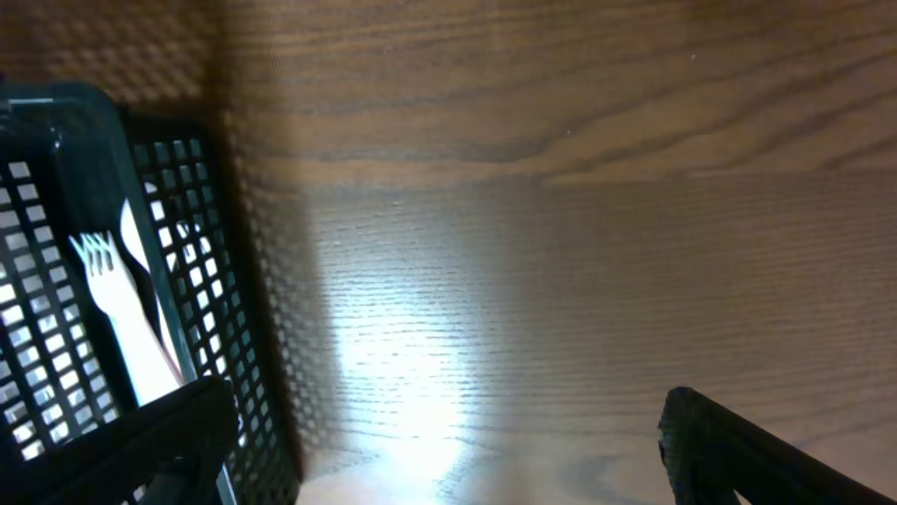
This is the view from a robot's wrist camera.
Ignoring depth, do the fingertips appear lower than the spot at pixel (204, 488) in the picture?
no
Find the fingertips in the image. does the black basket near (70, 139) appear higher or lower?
higher
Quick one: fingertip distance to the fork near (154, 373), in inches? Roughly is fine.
11
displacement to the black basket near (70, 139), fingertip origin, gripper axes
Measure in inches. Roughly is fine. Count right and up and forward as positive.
(-8, 1, 7)
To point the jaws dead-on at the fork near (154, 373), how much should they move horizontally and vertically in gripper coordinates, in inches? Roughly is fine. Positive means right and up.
(-7, -5)
